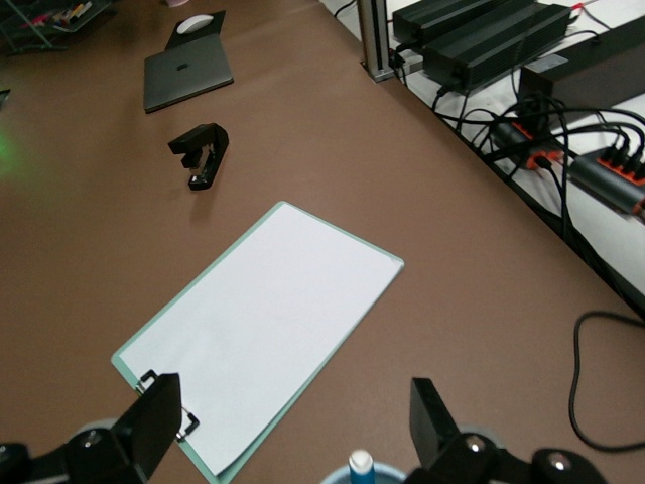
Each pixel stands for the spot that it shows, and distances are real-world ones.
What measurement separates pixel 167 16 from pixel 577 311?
57.88 inches

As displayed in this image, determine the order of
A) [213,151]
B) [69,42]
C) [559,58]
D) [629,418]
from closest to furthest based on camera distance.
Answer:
[629,418] < [559,58] < [213,151] < [69,42]

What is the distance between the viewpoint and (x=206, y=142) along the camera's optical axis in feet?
2.146

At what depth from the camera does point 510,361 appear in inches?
14.80

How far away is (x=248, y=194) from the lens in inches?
24.38

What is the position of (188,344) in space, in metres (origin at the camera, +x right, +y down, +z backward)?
(-0.161, 0.119, -0.460)

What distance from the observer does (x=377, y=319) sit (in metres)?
0.434

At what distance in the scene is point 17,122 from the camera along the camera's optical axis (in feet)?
3.260

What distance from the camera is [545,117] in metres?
0.514

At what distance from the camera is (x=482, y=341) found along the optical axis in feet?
1.294

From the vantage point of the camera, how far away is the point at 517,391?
358 millimetres

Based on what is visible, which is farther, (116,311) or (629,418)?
(116,311)

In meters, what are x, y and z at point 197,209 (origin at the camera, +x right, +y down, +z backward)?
(-0.204, -0.055, -0.621)

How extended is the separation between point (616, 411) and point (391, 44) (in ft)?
2.538

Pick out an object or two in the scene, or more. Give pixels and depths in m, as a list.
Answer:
- blue marker (361, 467): 0.240 m

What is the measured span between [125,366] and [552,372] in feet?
1.509

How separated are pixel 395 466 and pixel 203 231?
407 millimetres

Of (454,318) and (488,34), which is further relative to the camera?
(488,34)
